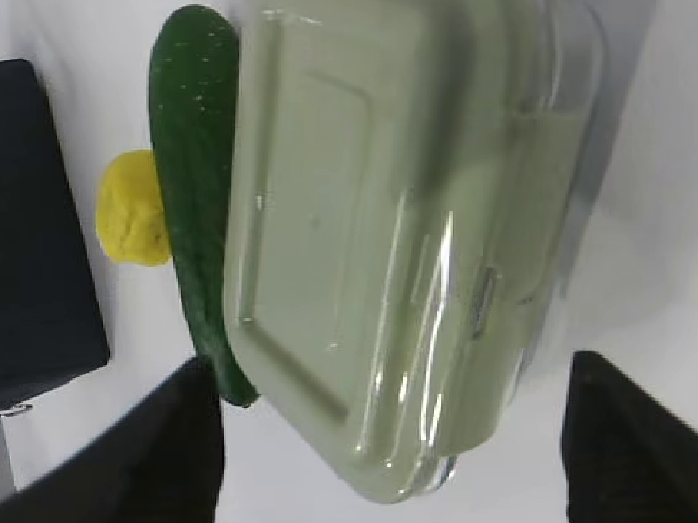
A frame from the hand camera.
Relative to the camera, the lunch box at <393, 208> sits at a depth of 6.0 in.
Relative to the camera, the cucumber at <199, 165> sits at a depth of 11.1 in.
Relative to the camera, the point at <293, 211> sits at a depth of 7.4 in.
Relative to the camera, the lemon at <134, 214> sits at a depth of 13.5 in.
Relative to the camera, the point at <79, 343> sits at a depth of 19.8 in.
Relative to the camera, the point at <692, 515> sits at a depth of 2.8 in.
